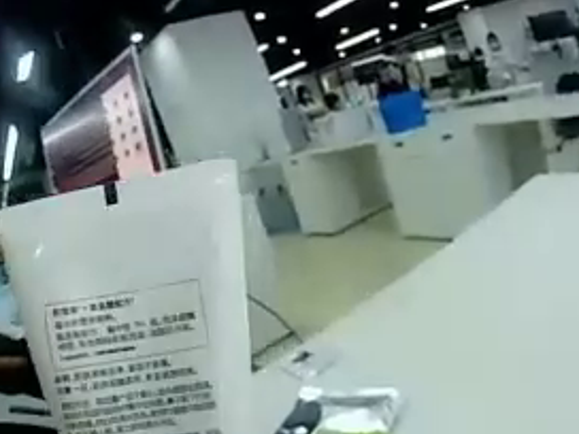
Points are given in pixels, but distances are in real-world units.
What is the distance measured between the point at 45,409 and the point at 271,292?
197.7 cm

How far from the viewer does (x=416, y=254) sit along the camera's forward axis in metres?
2.791

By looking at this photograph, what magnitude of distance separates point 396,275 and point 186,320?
8.411 feet

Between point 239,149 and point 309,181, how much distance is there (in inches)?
43.20

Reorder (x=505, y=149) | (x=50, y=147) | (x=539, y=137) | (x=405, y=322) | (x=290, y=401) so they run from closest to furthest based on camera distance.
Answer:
(x=290, y=401)
(x=405, y=322)
(x=50, y=147)
(x=505, y=149)
(x=539, y=137)

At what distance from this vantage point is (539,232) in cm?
66.3

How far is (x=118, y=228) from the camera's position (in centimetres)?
9.1

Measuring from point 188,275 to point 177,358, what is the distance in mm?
18

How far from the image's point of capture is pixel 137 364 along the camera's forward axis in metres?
0.089

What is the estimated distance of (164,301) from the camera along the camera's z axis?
0.093m

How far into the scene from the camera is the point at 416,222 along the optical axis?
3008 millimetres

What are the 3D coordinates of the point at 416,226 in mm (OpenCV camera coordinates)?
(876, 42, 3022)

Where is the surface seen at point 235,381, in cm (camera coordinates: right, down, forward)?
(-1.1, 3.7, 9.7)

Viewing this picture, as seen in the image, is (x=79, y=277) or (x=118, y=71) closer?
(x=79, y=277)

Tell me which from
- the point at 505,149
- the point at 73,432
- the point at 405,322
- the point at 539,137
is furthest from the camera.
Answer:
the point at 539,137

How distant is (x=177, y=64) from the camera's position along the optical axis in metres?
4.373

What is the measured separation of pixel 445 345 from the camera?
0.452m

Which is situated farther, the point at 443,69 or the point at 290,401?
the point at 443,69

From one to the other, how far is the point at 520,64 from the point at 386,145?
3.294m

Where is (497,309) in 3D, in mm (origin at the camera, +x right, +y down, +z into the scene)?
(252, 96, 488)

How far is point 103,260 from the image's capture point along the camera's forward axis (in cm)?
9.0

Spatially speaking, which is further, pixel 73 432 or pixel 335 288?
pixel 335 288

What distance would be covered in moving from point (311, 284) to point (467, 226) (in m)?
1.065
